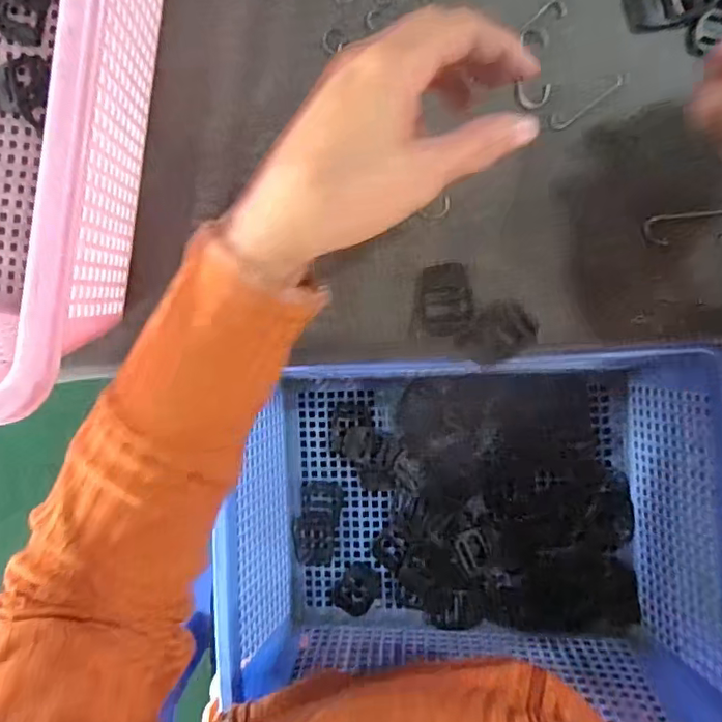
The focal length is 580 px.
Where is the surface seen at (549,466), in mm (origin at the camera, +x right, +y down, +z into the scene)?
(138, 76, 451)

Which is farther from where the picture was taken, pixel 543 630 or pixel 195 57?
pixel 543 630

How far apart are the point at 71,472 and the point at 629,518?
37.8 cm

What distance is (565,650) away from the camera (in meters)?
0.434

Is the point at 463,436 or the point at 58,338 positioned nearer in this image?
the point at 58,338

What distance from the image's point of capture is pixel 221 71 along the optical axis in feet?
1.034

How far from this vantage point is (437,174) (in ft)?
0.734

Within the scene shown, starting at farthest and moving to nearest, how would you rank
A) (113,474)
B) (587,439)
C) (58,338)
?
(587,439) → (113,474) → (58,338)

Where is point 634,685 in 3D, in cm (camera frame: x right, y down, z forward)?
(17.2, 20.5, 40.3)

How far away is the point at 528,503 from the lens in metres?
0.454

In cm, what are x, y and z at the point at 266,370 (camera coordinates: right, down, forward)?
(-4.2, 0.3, 25.3)

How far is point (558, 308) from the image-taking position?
1.050 ft

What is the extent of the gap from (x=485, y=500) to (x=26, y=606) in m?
0.311

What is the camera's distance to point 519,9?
30.9cm

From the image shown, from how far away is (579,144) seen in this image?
1.004ft

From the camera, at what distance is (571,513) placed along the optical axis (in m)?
0.453

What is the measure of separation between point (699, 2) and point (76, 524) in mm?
389

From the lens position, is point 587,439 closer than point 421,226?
No

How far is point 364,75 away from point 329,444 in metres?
0.303

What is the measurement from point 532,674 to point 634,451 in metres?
0.181

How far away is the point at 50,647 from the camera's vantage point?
0.233 m

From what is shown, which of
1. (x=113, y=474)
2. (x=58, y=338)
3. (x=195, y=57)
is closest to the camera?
(x=58, y=338)

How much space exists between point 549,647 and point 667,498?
0.134m
